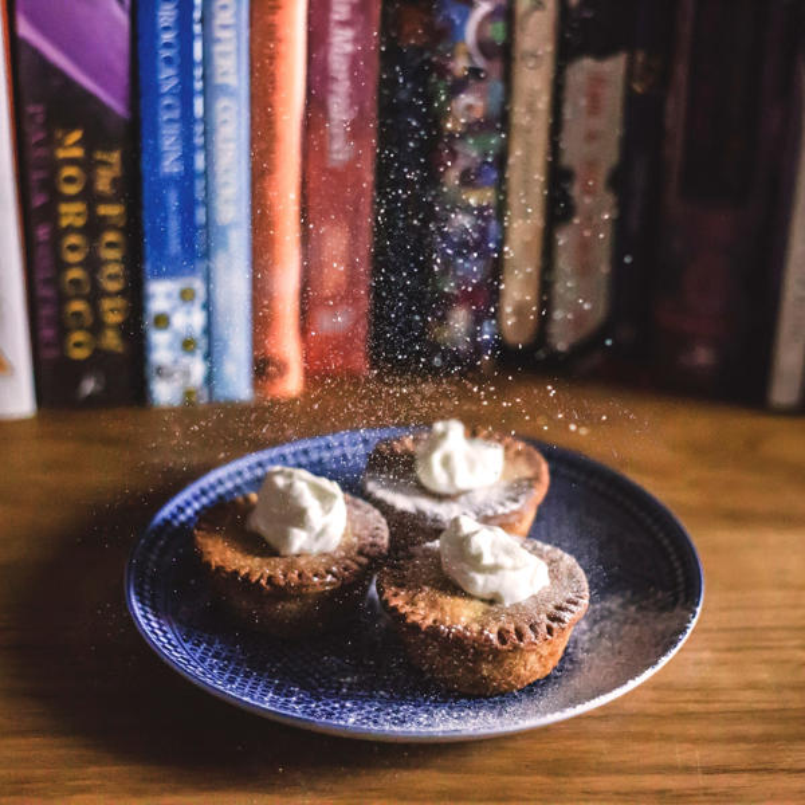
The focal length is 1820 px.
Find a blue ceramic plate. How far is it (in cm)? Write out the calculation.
Position in the image: (372, 655)
Endpoints: (138, 623), (698, 599)
Apparent size = √((698 - 138)² + (623 - 599)²) = 561 px
True size ≈ 21.1 cm
Distance = focal length · true size / apparent size = 1820 · 21.1 / 561 = 68.5 cm
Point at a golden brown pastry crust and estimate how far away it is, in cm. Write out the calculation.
Position in the image: (482, 625)
Endpoints: (385, 609), (573, 625)
Apparent size = √((573 - 385)² + (625 - 609)²) = 189 px
True size ≈ 6.8 cm
Distance = focal length · true size / apparent size = 1820 · 6.8 / 189 = 65.5 cm
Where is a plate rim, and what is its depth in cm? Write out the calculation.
Position in the image: (413, 735)
Endpoints: (128, 603), (699, 607)
Apparent size = √((699 - 128)² + (607 - 603)²) = 571 px
True size ≈ 19.1 cm
Distance = focal length · true size / apparent size = 1820 · 19.1 / 571 = 60.9 cm
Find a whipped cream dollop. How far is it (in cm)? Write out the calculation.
Position in the image: (490, 562)
Endpoints: (440, 537), (541, 588)
Apparent size = √((541 - 440)² + (588 - 537)²) = 113 px
True size ≈ 4.1 cm
Distance = focal length · true size / apparent size = 1820 · 4.1 / 113 = 66.0 cm
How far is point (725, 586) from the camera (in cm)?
74.4
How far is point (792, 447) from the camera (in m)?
0.875
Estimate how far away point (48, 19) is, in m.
0.782
